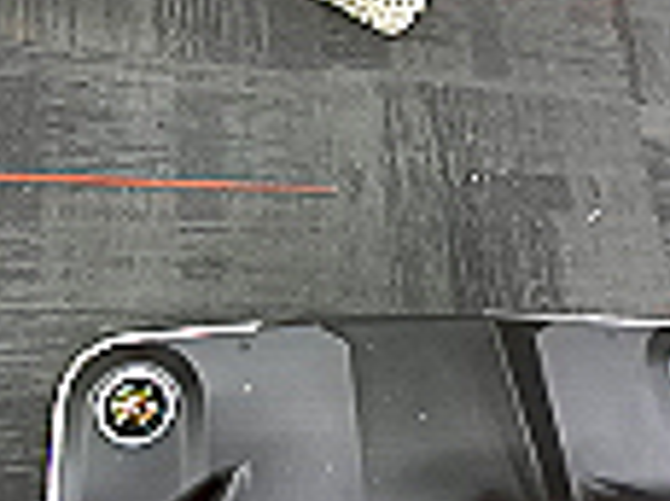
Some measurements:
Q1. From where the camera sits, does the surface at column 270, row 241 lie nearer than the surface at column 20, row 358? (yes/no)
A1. No

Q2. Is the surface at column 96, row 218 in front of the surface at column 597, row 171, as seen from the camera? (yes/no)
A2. Yes

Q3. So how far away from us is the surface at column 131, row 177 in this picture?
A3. Roughly 69.1 cm from the viewpoint.

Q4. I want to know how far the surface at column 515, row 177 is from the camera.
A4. Estimated at 90.2 cm.

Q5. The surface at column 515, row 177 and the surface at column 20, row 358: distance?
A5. About 78.3 cm, straight-line.

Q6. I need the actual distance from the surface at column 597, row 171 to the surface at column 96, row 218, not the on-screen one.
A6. The distance is about 84.2 cm.

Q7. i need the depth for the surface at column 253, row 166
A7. Its depth is about 75.3 cm.

